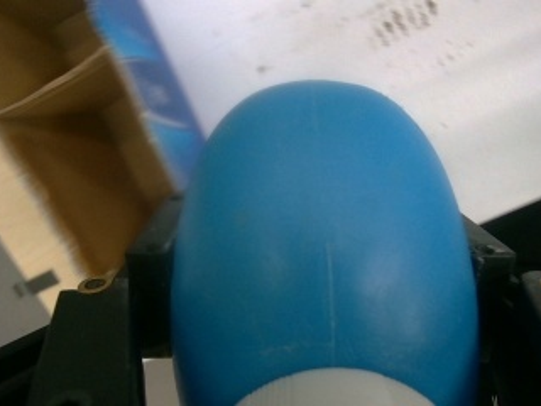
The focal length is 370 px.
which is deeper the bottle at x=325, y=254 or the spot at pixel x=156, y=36 Probably the spot at pixel x=156, y=36.
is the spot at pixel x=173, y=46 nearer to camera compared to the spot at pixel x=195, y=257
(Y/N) N
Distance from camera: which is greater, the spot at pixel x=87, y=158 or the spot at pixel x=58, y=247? The spot at pixel x=58, y=247, by depth.
